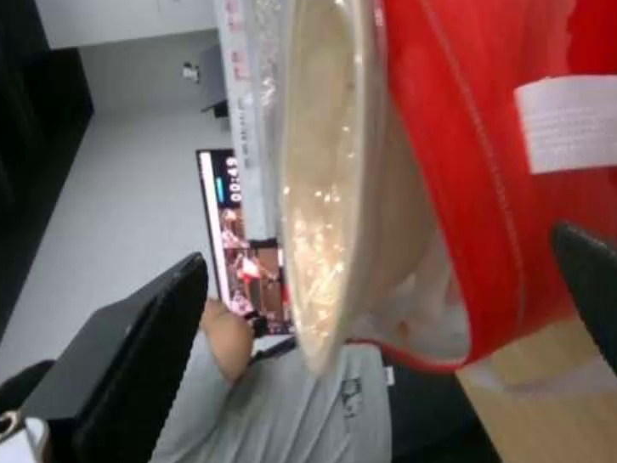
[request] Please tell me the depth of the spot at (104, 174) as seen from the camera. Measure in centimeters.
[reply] 404.7
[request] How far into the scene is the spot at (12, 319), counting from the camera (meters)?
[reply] 3.116
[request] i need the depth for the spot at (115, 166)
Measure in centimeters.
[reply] 411.3
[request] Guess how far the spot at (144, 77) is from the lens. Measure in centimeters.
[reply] 460.7
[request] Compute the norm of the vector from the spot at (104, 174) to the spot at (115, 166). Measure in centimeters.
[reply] 11.1
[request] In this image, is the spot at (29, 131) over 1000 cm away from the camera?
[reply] No.
